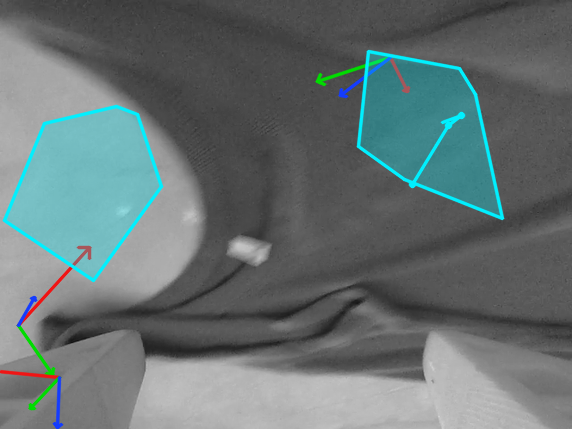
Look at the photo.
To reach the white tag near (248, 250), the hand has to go left.
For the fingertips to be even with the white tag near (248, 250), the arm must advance 106 millimetres.
